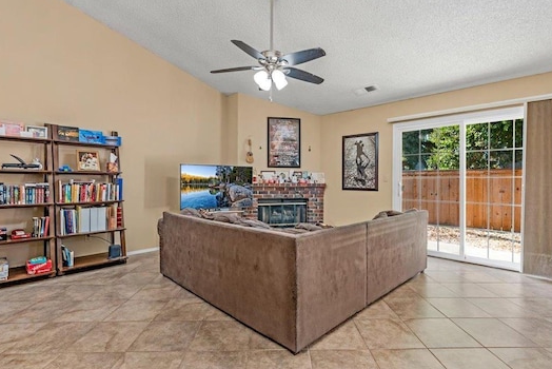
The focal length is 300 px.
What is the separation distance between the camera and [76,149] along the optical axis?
13.1 ft

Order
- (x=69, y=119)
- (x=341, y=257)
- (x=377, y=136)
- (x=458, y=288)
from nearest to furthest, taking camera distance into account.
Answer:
(x=341, y=257)
(x=458, y=288)
(x=69, y=119)
(x=377, y=136)

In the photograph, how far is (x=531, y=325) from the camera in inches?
95.0

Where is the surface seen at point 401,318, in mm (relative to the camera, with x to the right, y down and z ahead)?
(1082, 1154, 2545)

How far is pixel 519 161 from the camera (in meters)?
3.89

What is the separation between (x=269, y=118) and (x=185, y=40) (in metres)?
2.15

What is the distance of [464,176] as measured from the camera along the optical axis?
4.32 m

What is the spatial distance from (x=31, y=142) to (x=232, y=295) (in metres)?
3.20

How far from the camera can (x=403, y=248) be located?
3.26m

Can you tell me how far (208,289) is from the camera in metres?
2.81

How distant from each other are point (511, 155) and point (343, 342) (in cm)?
357

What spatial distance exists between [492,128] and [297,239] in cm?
378

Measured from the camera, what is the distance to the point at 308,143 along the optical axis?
612 cm

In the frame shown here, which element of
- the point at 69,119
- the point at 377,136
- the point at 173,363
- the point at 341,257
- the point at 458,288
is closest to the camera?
the point at 173,363

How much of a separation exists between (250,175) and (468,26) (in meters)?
3.64

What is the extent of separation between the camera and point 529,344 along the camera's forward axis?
2130 millimetres

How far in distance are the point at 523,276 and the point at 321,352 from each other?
3.20 m

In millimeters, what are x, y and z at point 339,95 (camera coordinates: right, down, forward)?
(1096, -1533, 5055)

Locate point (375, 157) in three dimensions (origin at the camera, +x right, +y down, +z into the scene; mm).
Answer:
(1810, -490, 5350)

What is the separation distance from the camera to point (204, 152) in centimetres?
555

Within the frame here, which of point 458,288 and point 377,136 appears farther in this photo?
point 377,136

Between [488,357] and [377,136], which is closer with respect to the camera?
[488,357]
